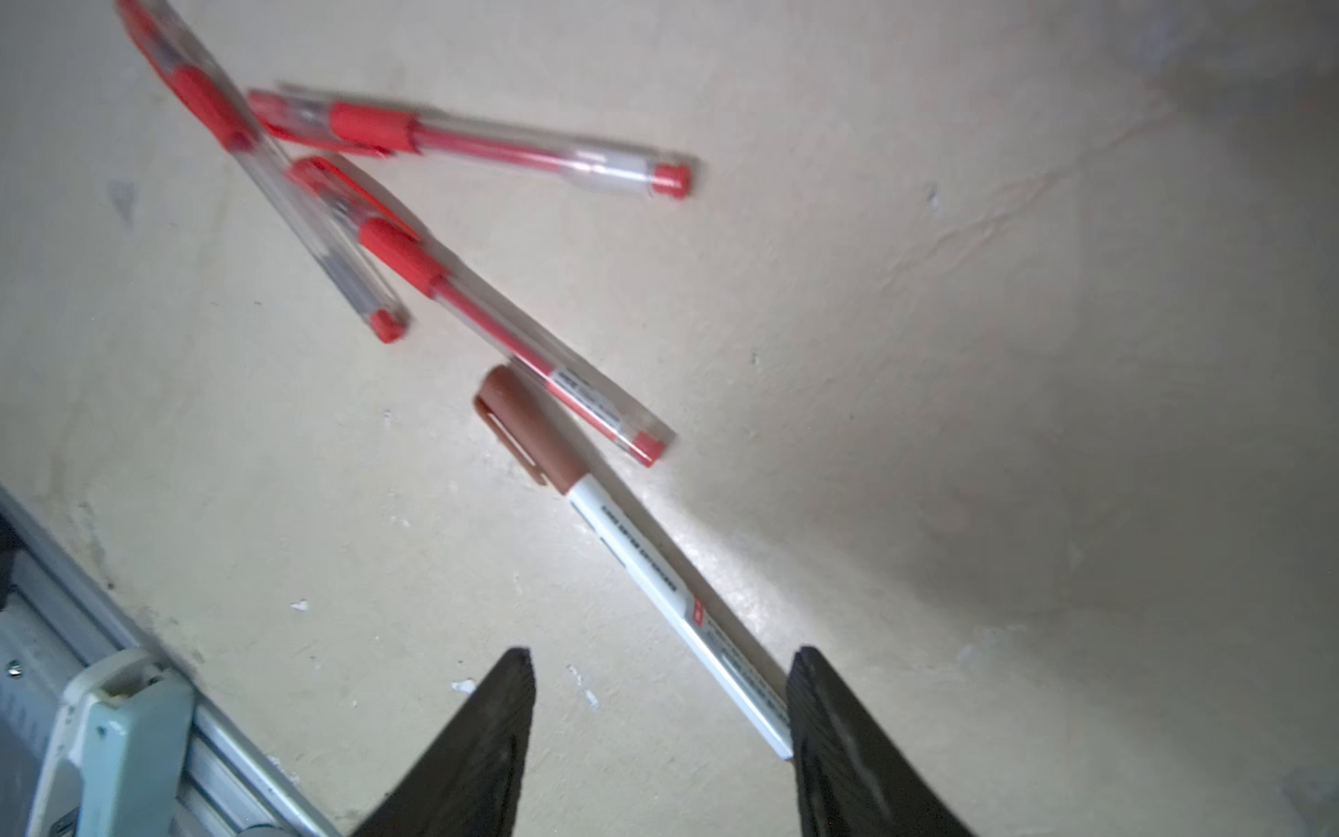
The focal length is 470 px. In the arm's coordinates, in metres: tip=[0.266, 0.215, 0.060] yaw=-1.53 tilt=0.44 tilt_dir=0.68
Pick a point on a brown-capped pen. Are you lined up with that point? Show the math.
Brown-capped pen: at (630, 550)
Spot straight below the gripper: (708, 573)
Error right in the picture ≈ -0.024 m
Error up in the picture ≈ 0.006 m
Picture right, in the arm's axes = (cos(yaw), sin(yaw)) = (cos(-1.53), sin(-1.53)) = (0.041, -0.999)
Picture up, in the arm's axes = (-sin(yaw), cos(yaw)) = (0.999, 0.041)
Move = error right * picture right + error up * picture up = -0.024 * (0.041, -0.999) + 0.006 * (0.999, 0.041) = (0.005, 0.024) m
Target = tip + move = (0.266, 0.215) + (0.005, 0.024) = (0.271, 0.239) m
Distance to move = sqrt(0.005^2 + 0.024^2) = 0.025 m
Lined up (within 0.02 m)? 0.025 >= 0.02, so no
